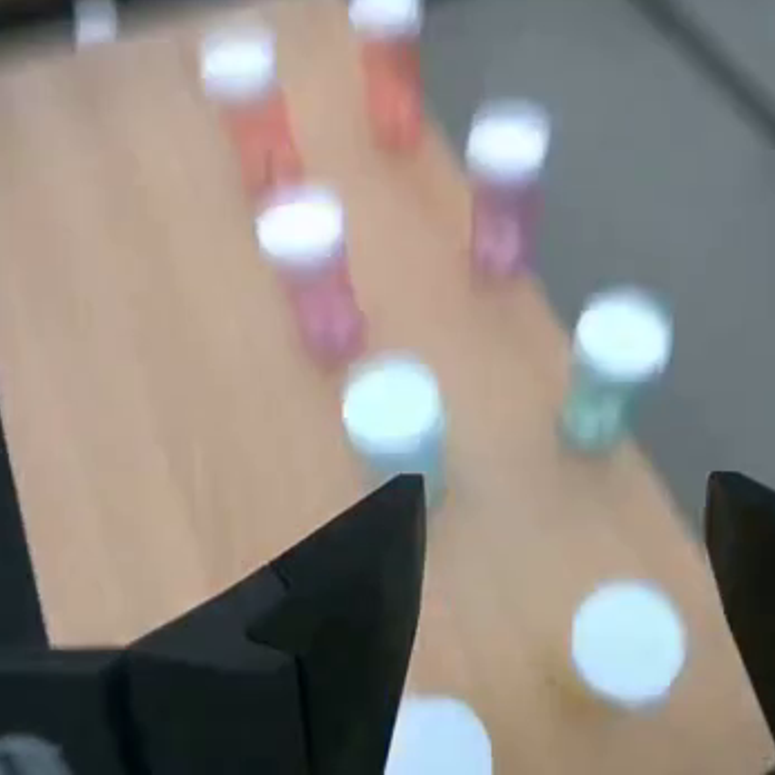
> Going by the image alone, is the white cap at column 628, row 630 on the right or the left of the pink bottle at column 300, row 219?
right
> So the gripper opens to 1 centimeter. Is the white cap at column 628, row 630 narrow enough for it?
no
> To bring the pink bottle over to the white cap at column 628, row 630, does the robot need to move it down or up in the image?
down
